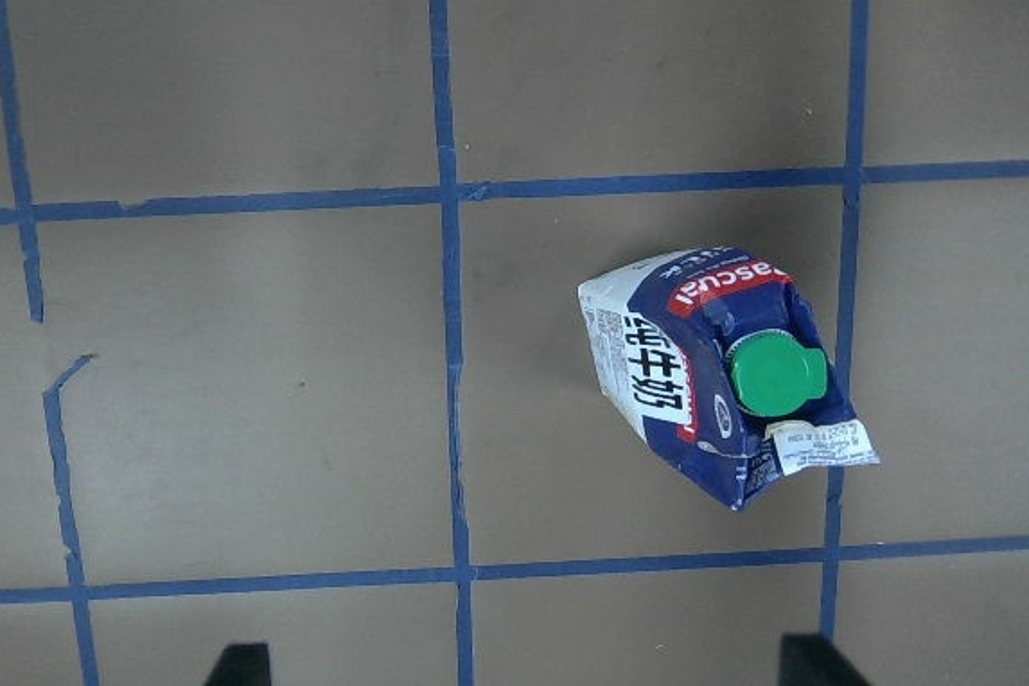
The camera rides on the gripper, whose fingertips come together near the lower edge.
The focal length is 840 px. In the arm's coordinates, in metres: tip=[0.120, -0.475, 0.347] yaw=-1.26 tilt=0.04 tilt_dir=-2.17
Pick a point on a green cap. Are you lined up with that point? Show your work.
Green cap: at (780, 374)
Where the gripper would land: (467, 371)
Gap right in the image ≈ 0.113 m
Gap up in the image ≈ 0.027 m
Image right, in the arm's axes = (cos(yaw), sin(yaw)) = (cos(-1.26), sin(-1.26)) = (0.306, -0.952)
Image up, in the arm's axes = (-sin(yaw), cos(yaw)) = (0.952, 0.306)
Move = gap right × image right + gap up × image up = 0.113 × (0.306, -0.952) + 0.027 × (0.952, 0.306) = (0.060, -0.099) m
Target = tip + move = (0.120, -0.475) + (0.060, -0.099) = (0.180, -0.574) m
Distance to move = √(0.060² + (-0.099)²) = 0.116 m
Lined up (within 0.02 m)? 0.116 ≥ 0.02, so no
